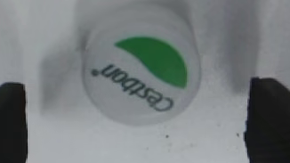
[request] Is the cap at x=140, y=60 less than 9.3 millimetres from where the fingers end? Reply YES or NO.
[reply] NO
